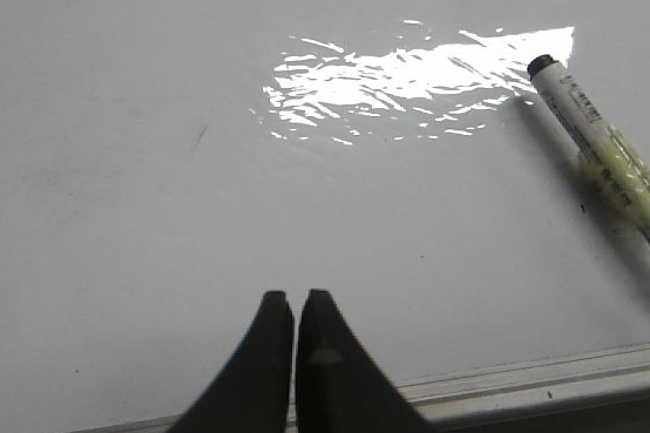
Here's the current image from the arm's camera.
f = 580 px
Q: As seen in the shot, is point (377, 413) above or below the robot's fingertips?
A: Below
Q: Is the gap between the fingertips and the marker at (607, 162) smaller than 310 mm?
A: Yep
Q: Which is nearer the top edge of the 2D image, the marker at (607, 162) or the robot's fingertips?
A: The marker at (607, 162)
